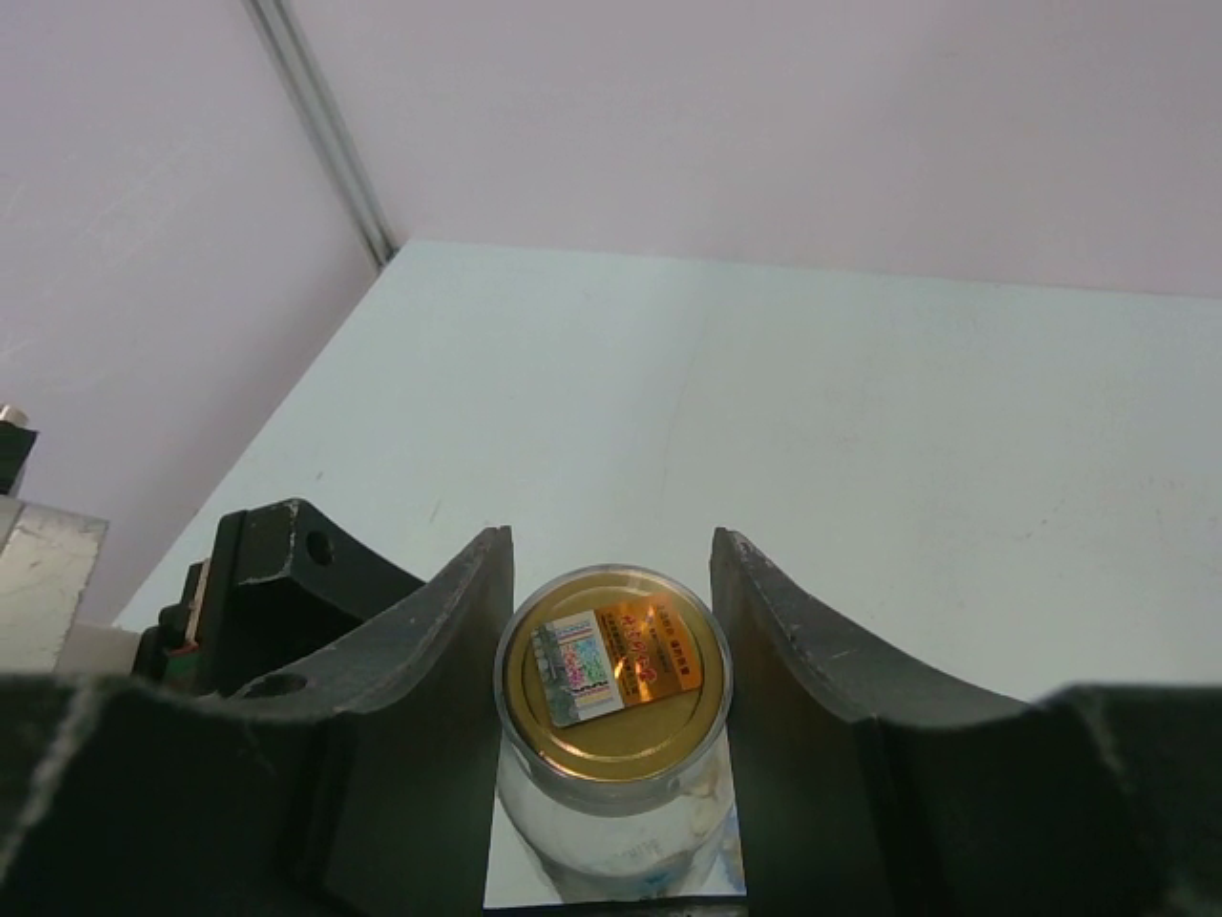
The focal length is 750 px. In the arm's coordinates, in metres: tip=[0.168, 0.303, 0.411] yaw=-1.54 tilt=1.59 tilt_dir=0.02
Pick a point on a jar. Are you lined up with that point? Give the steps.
Jar: at (617, 797)
Going straight down, the gripper lands at: (751, 911)
Error right in the picture ≈ 0.001 m
Error up in the picture ≈ -0.048 m (measured in the arm's xy plane; from this camera angle, the point appears above the landing spot)
Picture right, in the arm's axes = (cos(yaw), sin(yaw)) = (cos(-1.54), sin(-1.54)) = (0.031, -1.000)
Picture up, in the arm's axes = (-sin(yaw), cos(yaw)) = (1.000, 0.031)
Move = error right × picture right + error up × picture up = 0.001 × (0.031, -1.000) + (-0.048) × (1.000, 0.031) = (-0.048, -0.002) m
Goal = tip + move = (0.168, 0.303) + (-0.048, -0.002) = (0.120, 0.301) m
Length of the move = √((-0.048)² + (-0.002)²) = 0.048 m
Lined up (within 0.02 m)? 0.048 ≥ 0.02, so no
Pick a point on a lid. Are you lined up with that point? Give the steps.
Lid: at (634, 744)
Going straight down, the gripper lands at: (751, 911)
Error right in the picture ≈ 0.005 m (measured in the arm's xy plane; from this camera angle, the point appears left of the landing spot)
Error up in the picture ≈ -0.042 m (measured in the arm's xy plane; from this camera angle, the point appears above the landing spot)
Picture right, in the arm's axes = (cos(yaw), sin(yaw)) = (cos(-1.54), sin(-1.54)) = (0.031, -1.000)
Picture up, in the arm's axes = (-sin(yaw), cos(yaw)) = (1.000, 0.031)
Move = error right × picture right + error up × picture up = 0.005 × (0.031, -1.000) + (-0.042) × (1.000, 0.031) = (-0.042, -0.006) m
Goal = tip + move = (0.168, 0.303) + (-0.042, -0.006) = (0.126, 0.297) m
Length of the move = √((-0.042)² + (-0.006)²) = 0.042 m
Lined up (within 0.02 m)? 0.042 ≥ 0.02, so no
